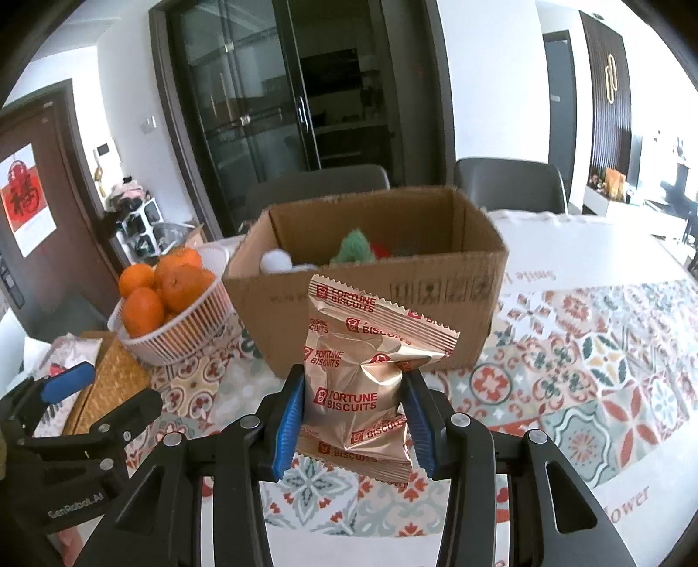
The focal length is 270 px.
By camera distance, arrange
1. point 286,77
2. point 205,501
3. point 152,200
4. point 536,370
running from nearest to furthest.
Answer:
point 205,501 < point 536,370 < point 286,77 < point 152,200

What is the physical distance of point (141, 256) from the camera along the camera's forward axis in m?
1.399

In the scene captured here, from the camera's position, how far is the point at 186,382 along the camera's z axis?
309mm

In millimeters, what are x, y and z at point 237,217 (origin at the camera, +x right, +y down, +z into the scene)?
(-753, -541, 1591)

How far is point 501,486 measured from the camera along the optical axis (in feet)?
0.550

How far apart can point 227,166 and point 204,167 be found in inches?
6.17

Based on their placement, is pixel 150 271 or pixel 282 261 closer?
pixel 282 261

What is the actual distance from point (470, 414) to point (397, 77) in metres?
1.586

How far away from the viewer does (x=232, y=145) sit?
127.0 centimetres

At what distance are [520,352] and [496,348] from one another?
0.106 feet

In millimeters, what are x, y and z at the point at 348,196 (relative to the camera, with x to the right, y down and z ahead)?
(-5, -118, 291)

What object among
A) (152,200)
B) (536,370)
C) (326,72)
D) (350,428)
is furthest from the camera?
(326,72)

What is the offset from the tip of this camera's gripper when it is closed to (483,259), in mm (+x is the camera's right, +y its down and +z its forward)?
(91, -65, 44)

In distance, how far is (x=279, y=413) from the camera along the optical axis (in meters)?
0.078

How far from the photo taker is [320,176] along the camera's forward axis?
0.581 metres

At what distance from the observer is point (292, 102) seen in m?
1.107

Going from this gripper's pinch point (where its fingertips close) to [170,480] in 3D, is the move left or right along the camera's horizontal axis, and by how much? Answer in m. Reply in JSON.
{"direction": "left", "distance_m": 0.048}

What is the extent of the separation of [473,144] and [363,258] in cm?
126.5

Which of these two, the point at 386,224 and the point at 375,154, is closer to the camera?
the point at 386,224

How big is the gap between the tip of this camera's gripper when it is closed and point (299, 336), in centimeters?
12.1

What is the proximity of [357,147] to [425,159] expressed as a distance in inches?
67.25

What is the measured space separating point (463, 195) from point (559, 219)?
1.526ft

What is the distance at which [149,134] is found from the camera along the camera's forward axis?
1.059m

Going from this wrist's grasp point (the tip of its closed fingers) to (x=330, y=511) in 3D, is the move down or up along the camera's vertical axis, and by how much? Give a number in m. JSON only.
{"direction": "down", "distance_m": 0.147}

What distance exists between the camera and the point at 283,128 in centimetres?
120.8

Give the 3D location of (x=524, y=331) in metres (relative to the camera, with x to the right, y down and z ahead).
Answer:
(0.218, 0.040, 0.290)

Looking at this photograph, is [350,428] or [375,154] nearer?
[350,428]
